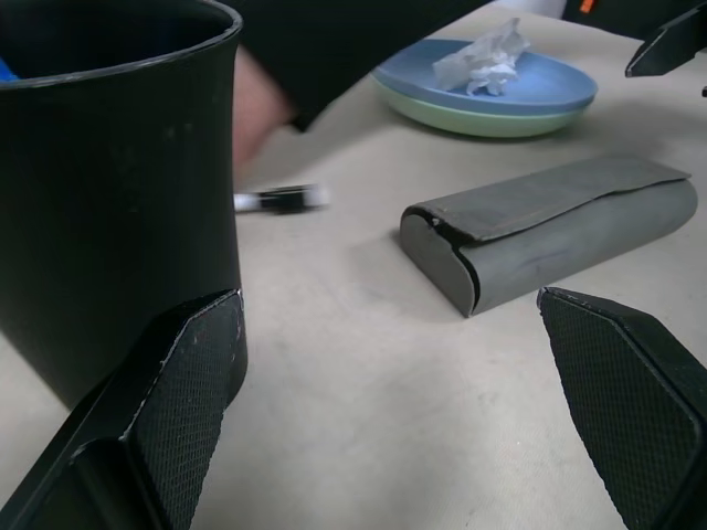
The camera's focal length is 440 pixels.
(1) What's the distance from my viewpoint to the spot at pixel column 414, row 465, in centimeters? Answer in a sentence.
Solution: The spot at pixel column 414, row 465 appears at a camera distance of 12.5 centimeters.
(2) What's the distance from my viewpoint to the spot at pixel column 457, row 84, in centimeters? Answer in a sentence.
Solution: The spot at pixel column 457, row 84 appears at a camera distance of 34.3 centimeters.
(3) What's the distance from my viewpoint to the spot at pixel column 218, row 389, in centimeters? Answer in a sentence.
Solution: The spot at pixel column 218, row 389 appears at a camera distance of 8.7 centimeters.
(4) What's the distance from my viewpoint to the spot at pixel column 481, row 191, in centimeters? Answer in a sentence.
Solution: The spot at pixel column 481, row 191 appears at a camera distance of 19.7 centimeters.
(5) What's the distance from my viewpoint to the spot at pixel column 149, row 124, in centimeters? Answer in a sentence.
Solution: The spot at pixel column 149, row 124 appears at a camera distance of 7.0 centimeters.
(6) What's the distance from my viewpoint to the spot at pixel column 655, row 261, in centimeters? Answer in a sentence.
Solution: The spot at pixel column 655, row 261 appears at a camera distance of 21.5 centimeters.
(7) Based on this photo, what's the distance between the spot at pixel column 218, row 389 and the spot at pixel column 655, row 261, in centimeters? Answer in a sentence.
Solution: The segment joining the spot at pixel column 218, row 389 and the spot at pixel column 655, row 261 has a length of 22.2 centimeters.
